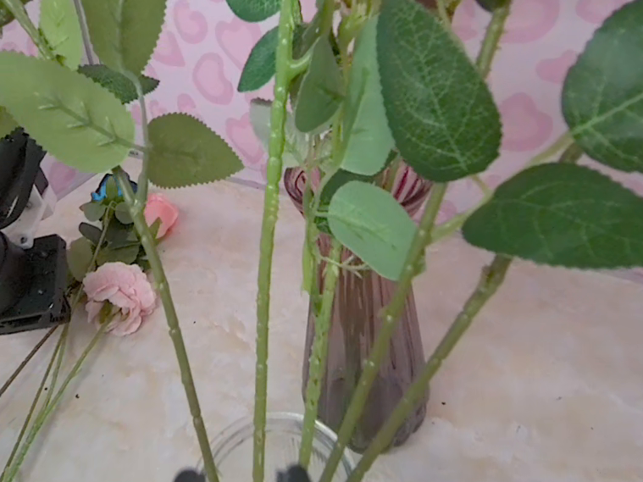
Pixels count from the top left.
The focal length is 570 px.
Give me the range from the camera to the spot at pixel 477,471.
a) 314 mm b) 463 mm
b

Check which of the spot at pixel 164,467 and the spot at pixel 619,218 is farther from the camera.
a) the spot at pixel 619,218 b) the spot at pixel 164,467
b

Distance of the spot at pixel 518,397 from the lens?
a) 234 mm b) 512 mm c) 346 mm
b

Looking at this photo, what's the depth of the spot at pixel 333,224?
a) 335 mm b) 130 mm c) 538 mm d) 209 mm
d

